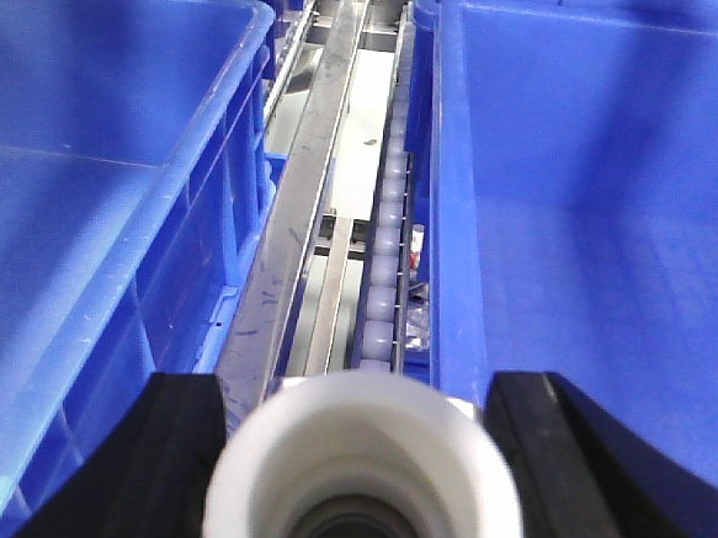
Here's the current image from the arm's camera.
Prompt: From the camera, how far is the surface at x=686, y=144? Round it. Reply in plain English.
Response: Roughly 0.47 m from the viewpoint.

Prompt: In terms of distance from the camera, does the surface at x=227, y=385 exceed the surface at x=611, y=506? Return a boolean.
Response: True

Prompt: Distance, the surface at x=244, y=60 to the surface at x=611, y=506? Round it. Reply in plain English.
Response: About 0.36 m, straight-line.

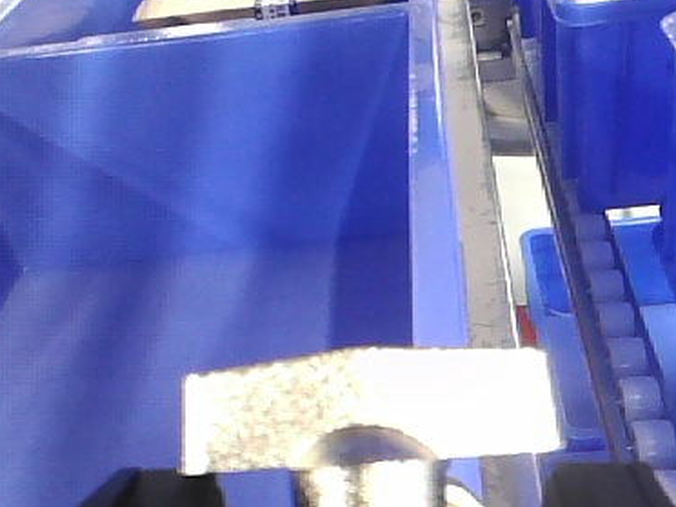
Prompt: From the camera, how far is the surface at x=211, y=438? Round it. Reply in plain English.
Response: Roughly 0.11 m from the viewpoint.

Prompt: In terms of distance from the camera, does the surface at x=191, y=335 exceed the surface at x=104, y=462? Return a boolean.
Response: True

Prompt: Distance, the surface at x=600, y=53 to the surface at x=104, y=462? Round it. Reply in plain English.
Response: About 0.39 m, straight-line.

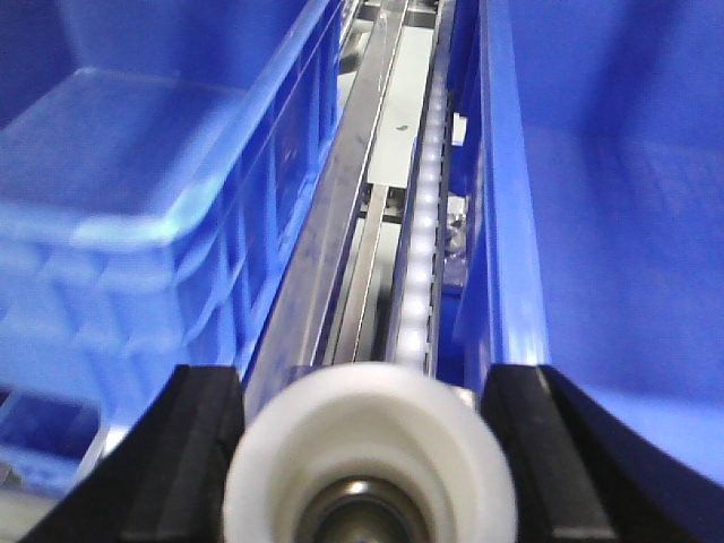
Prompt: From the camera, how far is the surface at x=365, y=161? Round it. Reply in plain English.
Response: Roughly 0.56 m from the viewpoint.

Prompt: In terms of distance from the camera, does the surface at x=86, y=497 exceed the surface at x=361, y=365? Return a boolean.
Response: False

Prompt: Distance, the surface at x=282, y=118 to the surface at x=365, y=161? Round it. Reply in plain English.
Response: About 0.20 m, straight-line.

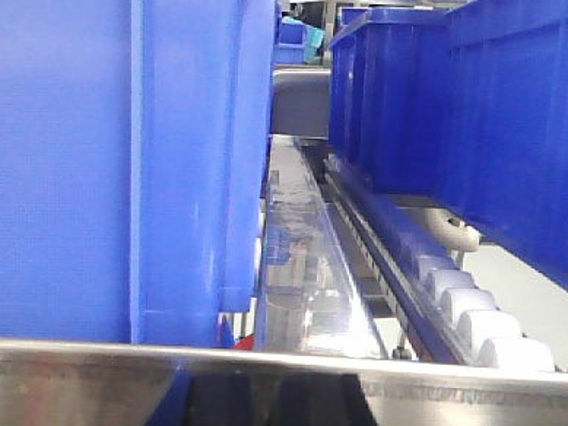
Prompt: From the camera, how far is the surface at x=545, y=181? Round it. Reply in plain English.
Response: Roughly 0.40 m from the viewpoint.

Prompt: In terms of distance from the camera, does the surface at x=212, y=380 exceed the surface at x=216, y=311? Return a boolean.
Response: False

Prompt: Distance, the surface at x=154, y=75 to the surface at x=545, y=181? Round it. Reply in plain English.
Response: About 0.26 m, straight-line.

